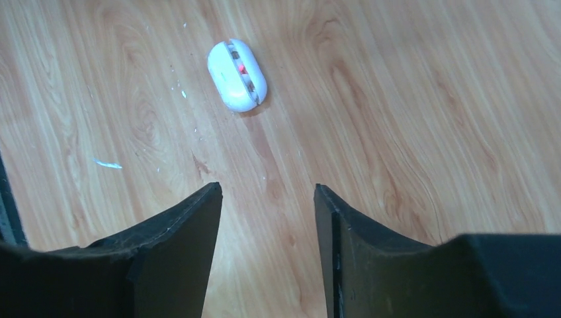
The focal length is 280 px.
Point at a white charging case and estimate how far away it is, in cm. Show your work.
Location: (234, 69)
Endpoints: (221, 42), (252, 108)
Apparent span = sqrt((252 - 221)**2 + (108 - 42)**2) = 73 px
True span ~ 6.6 cm
Depth = focal length * true span / apparent span = 280 * 6.6 / 73 = 25.3 cm
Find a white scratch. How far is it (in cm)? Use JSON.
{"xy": [108, 165], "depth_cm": 28.8}
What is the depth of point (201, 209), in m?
0.114
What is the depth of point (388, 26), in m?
0.263
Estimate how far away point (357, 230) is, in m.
0.084
